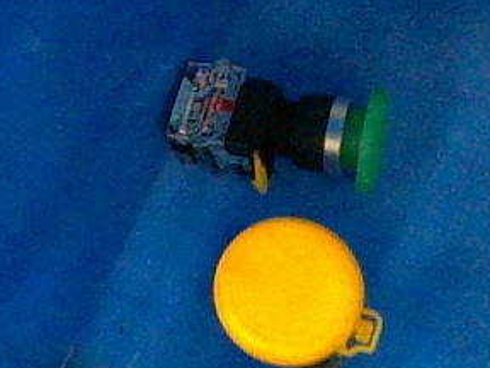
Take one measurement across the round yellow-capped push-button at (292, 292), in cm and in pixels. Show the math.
Physical size ≈ 4.4 cm
Opposite edges: (213, 292), (364, 292)
Size in pixels = 364 - 213 = 151 px
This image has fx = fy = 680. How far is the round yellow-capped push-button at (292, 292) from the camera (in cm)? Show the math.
Depth = focal length * physical size / size in pixels = 680 * 4.4 / 151 = 19.8 cm
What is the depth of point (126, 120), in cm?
24.6
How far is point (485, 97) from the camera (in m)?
0.266
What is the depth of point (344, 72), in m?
0.285
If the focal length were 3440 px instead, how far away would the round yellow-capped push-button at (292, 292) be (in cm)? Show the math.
Depth = focal length * physical size / size in pixels = 3440 * 4.4 / 151 = 100.2 cm
